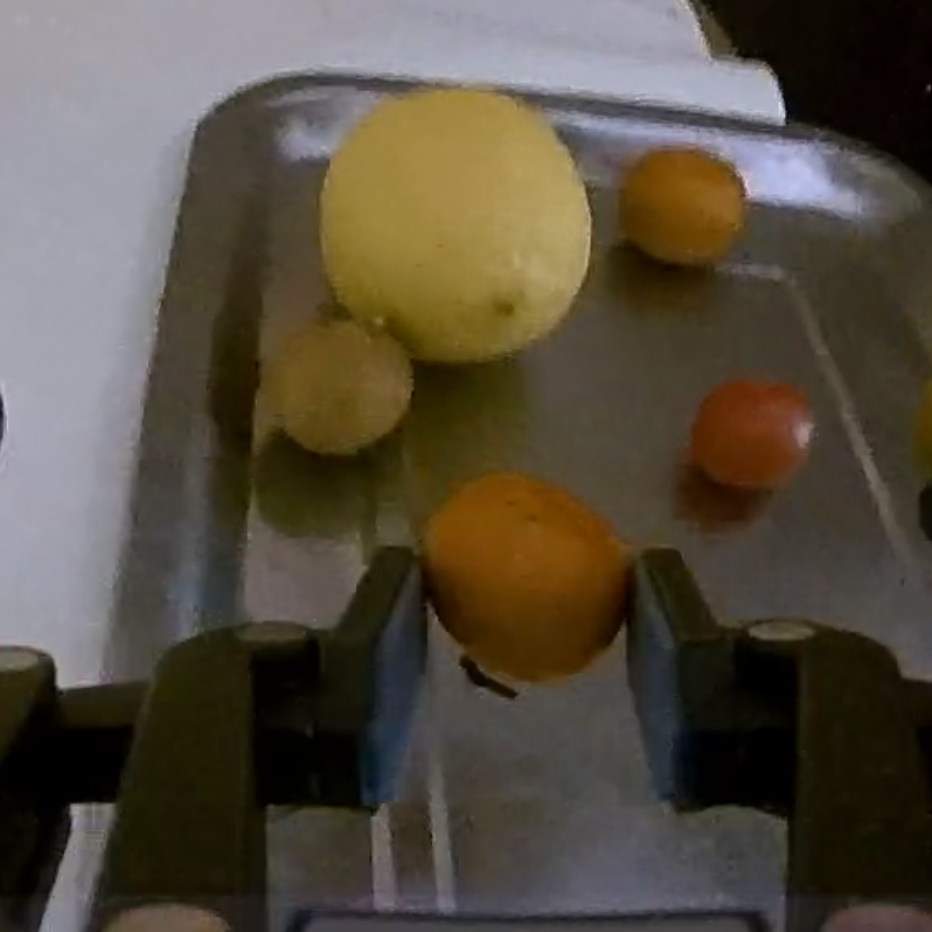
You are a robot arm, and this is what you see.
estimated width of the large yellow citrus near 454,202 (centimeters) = 5
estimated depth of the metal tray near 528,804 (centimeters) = 19
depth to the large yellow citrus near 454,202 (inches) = 9
